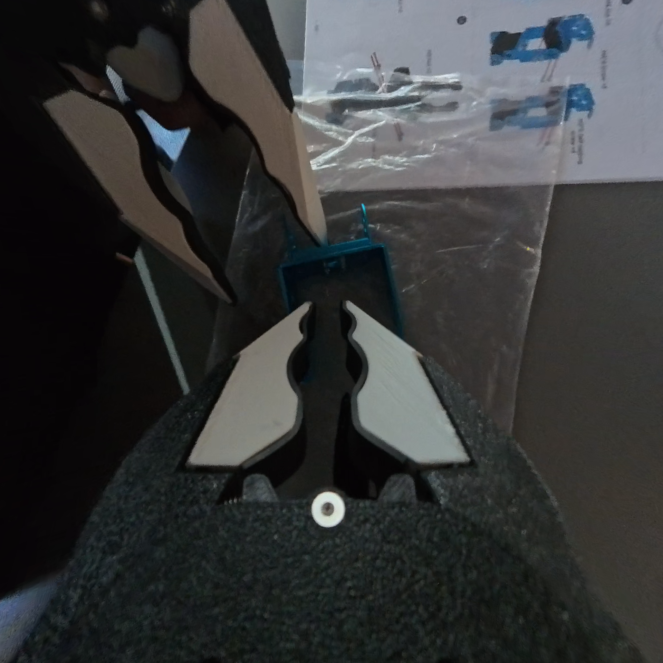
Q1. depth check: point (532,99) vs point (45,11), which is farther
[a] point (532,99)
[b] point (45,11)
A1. a

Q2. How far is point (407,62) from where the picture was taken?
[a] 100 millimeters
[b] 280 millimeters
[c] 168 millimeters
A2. c

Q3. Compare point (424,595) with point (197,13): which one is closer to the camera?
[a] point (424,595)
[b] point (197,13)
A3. a

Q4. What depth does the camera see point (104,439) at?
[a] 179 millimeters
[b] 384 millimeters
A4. a

